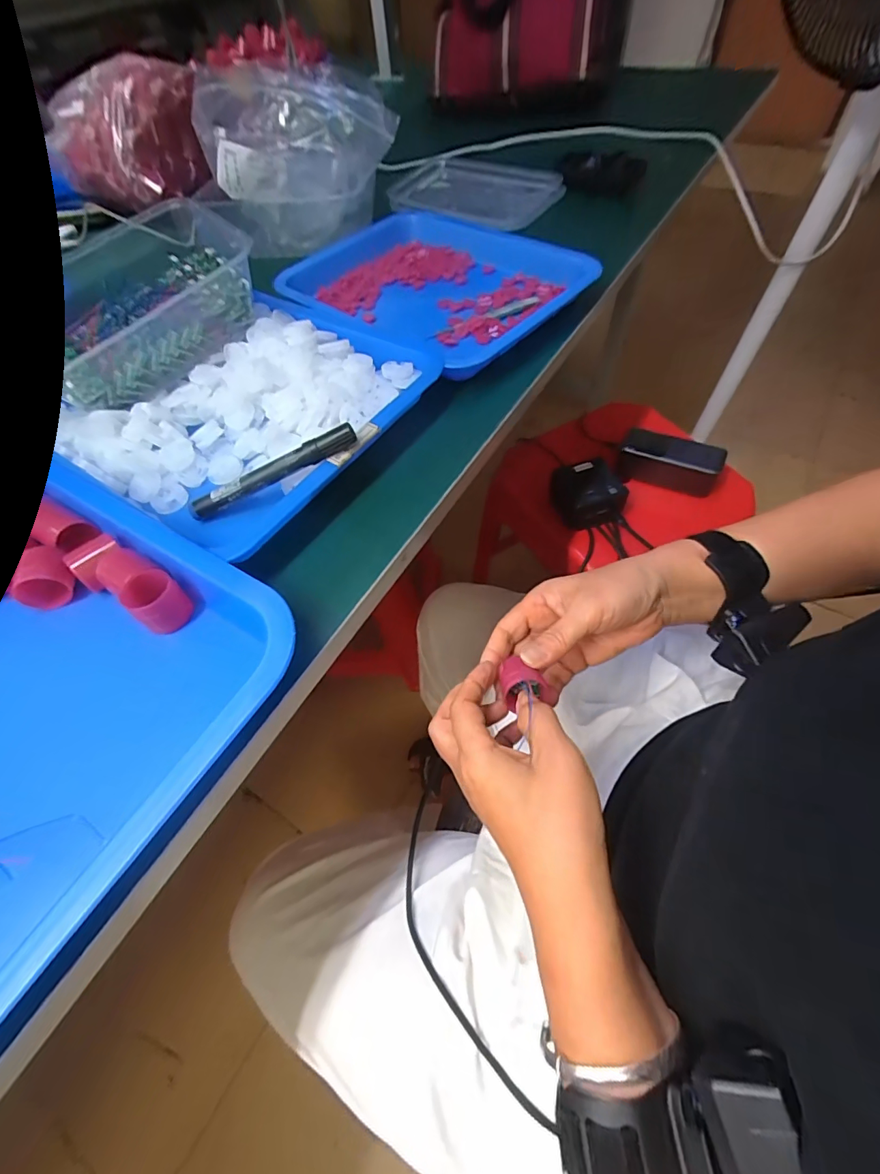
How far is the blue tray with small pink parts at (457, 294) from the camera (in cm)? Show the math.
Edge pixels: (275, 288), (600, 266)
True span ≈ 33.4 cm
Span in the image = √((600 − 275)² + (288 − 266)²) = 326 px
Focal length ≈ 450 px
Distance from the camera = focal length × true span ÷ span in the image = 450 × 33.4 ÷ 326 = 46.1 cm
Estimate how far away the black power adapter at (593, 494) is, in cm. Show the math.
Edge pixels: (549, 494), (628, 494)
True span ≈ 10.9 cm
Span in the image = 628 − 549 = 79 px
Distance from the camera = focal length × true span ÷ span in the image = 450 × 10.9 ÷ 79 = 62.1 cm
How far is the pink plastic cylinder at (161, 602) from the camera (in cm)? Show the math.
Edge pixels: (132, 577), (183, 627)
True span ≈ 4.4 cm
Span in the image = √((183 − 132)² + (627 − 577)²) = 71 px
Distance from the camera = focal length × true span ÷ span in the image = 450 × 4.4 ÷ 71 = 27.9 cm
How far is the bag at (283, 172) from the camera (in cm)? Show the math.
Edge pixels: (192, 125), (398, 125)
True span ≈ 22.7 cm
Span in the image = 398 − 192 = 206 px
Distance from the camera = focal length × true span ÷ span in the image = 450 × 22.7 ÷ 206 = 49.6 cm
